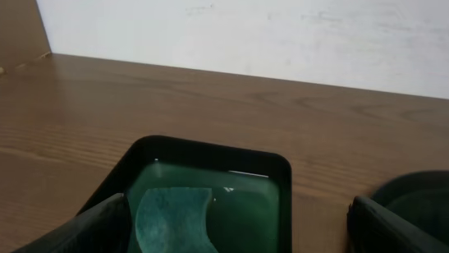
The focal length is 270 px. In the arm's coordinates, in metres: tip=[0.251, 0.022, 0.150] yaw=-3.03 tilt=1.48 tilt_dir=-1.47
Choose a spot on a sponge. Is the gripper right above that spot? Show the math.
Sponge: pixel (176, 222)
Going straight down, the gripper lands: below the picture
Gap right in the picture ≈ -0.046 m
Gap up in the picture ≈ 0.093 m
Picture right, in the arm's axes = (cos(yaw), sin(yaw)) = (cos(-3.03), sin(-3.03)) = (-0.994, -0.111)
Picture up, in the arm's axes = (-sin(yaw), cos(yaw)) = (0.111, -0.994)
Move = gap right × picture right + gap up × picture up = -0.046 × (-0.994, -0.111) + 0.093 × (0.111, -0.994) = (0.056, -0.087) m
Target = tip + move = (0.251, 0.022) + (0.056, -0.087) = (0.307, -0.065) m
Distance to move = √(0.056² + (-0.087)²) = 0.103 m
Lined up (within 0.02 m)? 0.103 ≥ 0.02, so no
